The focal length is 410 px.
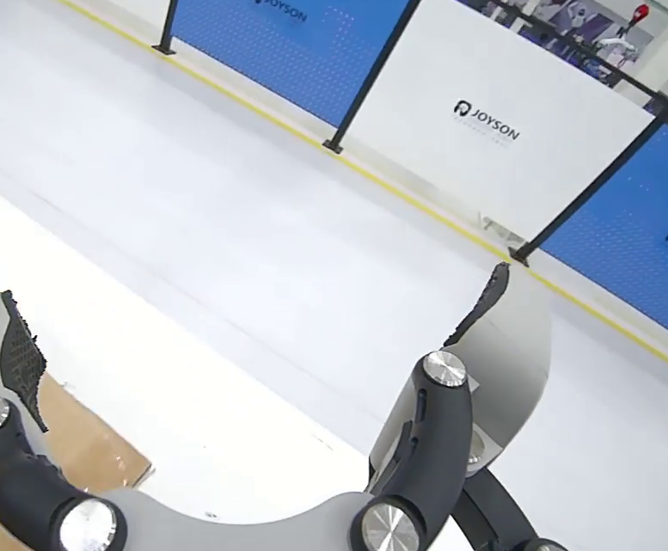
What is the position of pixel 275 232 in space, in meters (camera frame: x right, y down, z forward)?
(-0.285, -0.177, 1.793)

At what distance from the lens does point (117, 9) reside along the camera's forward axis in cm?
259.8

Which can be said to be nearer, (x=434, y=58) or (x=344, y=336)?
(x=344, y=336)

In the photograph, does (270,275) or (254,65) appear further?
(254,65)

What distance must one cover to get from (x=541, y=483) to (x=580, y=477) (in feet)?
0.845

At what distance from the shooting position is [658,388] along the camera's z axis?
2657 mm

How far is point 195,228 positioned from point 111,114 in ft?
2.682

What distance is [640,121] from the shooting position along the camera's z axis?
7.847 ft

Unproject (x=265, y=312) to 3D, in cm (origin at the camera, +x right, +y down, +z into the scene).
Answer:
(-26.3, 13.7, 143.5)

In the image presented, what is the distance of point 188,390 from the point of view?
415mm

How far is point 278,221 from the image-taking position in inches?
73.41

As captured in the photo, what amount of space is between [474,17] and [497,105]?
497 millimetres

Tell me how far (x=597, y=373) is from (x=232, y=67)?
2829 millimetres

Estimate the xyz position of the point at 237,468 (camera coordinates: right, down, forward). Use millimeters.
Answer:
(-96, 185, 391)

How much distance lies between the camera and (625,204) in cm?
262.5

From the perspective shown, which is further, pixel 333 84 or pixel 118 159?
pixel 333 84

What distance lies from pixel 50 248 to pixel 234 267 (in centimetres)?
106.7

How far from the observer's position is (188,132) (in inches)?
79.30

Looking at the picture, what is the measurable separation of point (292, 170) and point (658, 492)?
7.380ft

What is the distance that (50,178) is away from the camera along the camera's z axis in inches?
52.26

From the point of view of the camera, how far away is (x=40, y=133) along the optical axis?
1451 millimetres
